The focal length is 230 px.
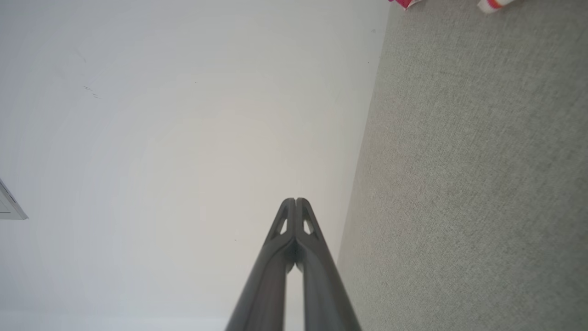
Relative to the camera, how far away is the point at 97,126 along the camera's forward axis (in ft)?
1.755

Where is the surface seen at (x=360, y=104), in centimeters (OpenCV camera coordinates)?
(17.5, -15.3, 57.5)

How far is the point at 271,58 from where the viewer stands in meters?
0.522

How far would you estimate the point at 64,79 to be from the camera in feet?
1.644

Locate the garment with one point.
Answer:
(494, 4)

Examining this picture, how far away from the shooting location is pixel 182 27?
488mm

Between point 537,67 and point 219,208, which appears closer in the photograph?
point 537,67

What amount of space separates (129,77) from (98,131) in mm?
156

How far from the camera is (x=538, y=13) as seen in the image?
0.357ft

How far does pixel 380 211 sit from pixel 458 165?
0.468 ft

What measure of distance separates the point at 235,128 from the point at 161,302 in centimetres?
76.1

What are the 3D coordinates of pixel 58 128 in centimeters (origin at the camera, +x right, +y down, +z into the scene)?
(-56.5, -8.7, 52.5)

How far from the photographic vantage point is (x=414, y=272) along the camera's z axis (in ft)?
0.719

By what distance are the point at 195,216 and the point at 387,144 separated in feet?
2.042

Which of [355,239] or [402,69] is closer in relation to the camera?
[402,69]

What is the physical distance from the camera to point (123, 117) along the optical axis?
539 mm

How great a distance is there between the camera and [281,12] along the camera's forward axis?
0.481m

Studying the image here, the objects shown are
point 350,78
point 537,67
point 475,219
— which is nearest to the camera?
point 537,67
